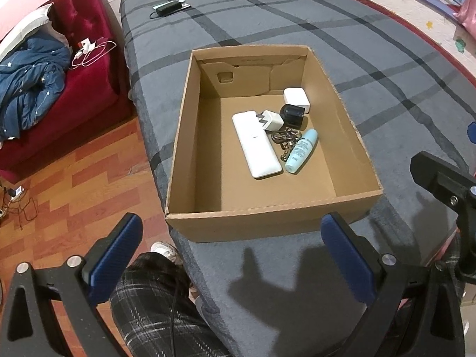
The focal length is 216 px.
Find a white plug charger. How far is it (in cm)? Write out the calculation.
Position in the image: (271, 121)
Endpoints: (264, 111), (278, 131)
Size in the image = √((278 − 264)² + (131 − 111)²) = 24 px
Actual size ≈ 4.1 cm
Depth = focal length × actual size / size in the image = 216 × 4.1 / 24 = 36.9 cm
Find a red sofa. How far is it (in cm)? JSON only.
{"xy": [92, 25], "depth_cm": 110.4}
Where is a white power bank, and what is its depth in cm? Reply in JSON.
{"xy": [257, 144], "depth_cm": 33.7}
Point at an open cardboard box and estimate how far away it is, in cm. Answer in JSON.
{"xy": [180, 134], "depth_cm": 24.8}
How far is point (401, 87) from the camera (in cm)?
42.6
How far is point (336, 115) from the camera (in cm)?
27.5
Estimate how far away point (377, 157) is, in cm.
32.6
